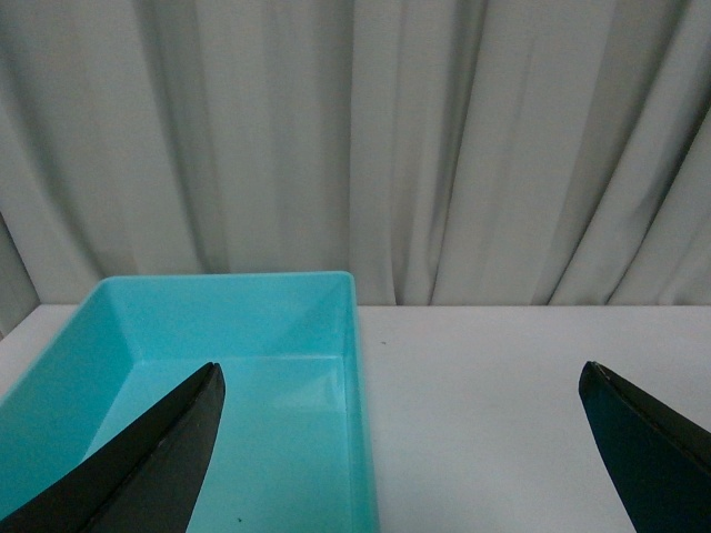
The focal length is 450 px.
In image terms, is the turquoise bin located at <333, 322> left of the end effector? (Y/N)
Y
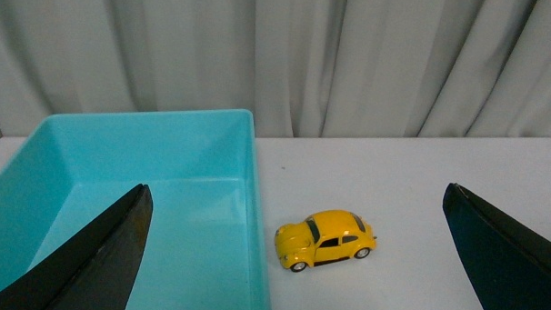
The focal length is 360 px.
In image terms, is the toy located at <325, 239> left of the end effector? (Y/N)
N
